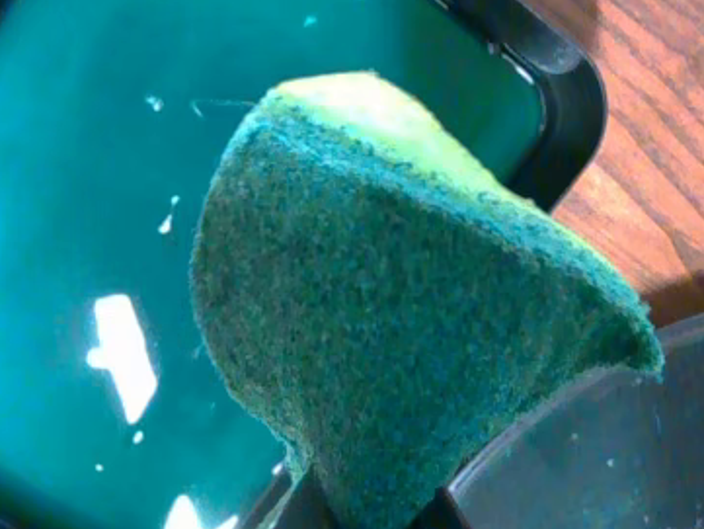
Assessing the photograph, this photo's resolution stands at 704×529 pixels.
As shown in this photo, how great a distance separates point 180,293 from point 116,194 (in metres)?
0.043

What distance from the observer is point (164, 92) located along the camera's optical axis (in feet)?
0.732

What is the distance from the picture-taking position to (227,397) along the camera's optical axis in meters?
0.251

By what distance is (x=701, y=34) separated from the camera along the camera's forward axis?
0.233m

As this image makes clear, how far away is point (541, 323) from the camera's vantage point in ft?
0.244

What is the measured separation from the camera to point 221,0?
0.713 ft

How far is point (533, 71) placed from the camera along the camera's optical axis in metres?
0.221

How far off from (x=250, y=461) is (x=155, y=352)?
0.195ft

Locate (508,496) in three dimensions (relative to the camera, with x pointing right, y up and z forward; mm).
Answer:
(62, -92, 249)

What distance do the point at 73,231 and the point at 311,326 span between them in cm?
18.2

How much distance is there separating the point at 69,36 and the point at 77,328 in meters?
0.105

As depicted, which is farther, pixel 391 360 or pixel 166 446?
pixel 166 446

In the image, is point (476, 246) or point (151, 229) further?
point (151, 229)

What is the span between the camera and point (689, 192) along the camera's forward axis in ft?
0.812

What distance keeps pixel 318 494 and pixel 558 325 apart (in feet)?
0.119

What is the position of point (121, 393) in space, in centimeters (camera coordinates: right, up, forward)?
(-8.9, -5.0, 24.8)

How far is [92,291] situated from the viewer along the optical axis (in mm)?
238

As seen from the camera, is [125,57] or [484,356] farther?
[125,57]

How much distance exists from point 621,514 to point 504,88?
0.183 metres

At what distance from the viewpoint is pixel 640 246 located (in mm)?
251

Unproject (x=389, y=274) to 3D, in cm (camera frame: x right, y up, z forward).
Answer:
(0.4, -0.1, 7.4)

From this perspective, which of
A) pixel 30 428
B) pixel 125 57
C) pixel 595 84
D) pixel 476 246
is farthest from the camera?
pixel 30 428

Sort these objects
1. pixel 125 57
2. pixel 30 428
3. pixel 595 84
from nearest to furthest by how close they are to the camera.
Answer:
pixel 595 84 → pixel 125 57 → pixel 30 428
